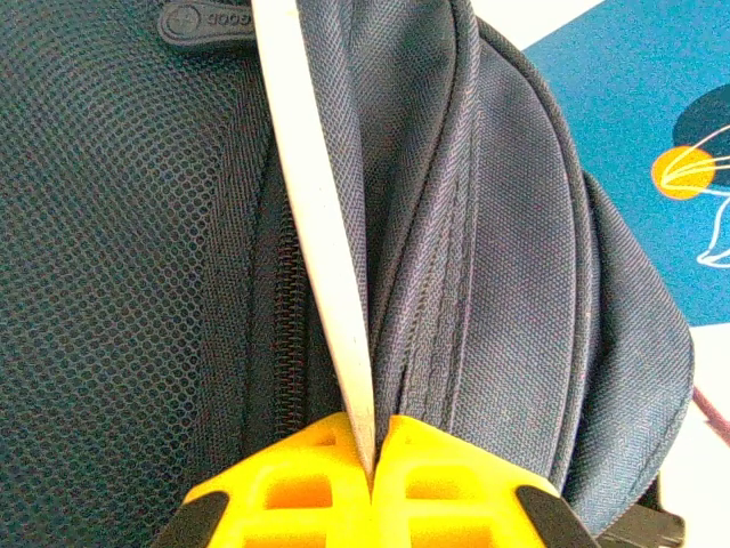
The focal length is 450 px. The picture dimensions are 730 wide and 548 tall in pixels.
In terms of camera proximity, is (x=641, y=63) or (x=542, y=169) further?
(x=641, y=63)

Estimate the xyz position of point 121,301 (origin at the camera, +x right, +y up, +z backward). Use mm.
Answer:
(-61, -7, -112)

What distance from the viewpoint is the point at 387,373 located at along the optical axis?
0.09 meters

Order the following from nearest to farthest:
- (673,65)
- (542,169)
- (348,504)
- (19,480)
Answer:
(348,504) → (19,480) → (542,169) → (673,65)

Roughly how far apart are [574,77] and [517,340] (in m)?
0.59

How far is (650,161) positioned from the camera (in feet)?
1.79

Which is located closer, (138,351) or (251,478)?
(251,478)

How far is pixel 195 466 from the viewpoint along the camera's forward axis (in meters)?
0.10

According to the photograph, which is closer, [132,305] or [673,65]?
[132,305]

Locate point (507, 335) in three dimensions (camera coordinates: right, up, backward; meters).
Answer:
(0.034, -0.015, -0.107)

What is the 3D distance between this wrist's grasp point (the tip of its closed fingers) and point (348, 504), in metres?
0.03

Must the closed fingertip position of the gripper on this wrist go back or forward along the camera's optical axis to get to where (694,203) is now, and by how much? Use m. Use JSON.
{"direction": "forward", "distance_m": 0.435}

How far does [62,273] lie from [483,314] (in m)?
0.10

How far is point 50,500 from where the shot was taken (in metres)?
0.10

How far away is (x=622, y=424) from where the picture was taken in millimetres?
118

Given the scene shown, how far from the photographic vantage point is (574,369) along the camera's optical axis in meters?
0.11

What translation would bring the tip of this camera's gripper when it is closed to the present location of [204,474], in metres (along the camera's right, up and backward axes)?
(-0.039, -0.012, -0.011)

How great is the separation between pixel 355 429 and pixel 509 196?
0.241ft

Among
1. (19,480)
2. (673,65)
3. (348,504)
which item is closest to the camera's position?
(348,504)

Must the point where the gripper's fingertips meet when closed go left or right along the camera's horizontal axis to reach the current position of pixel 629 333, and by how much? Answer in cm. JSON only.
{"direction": "right", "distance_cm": 7.2}

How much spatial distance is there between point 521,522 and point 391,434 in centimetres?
2.9

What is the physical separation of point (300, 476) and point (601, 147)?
627 millimetres

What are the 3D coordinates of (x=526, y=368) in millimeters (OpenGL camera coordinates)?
(38, -23, -107)

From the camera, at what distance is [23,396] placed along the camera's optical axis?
0.335 ft

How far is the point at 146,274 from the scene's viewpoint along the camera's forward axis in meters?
0.11

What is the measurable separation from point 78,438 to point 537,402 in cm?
10.7

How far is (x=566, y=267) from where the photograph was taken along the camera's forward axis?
4.47 inches
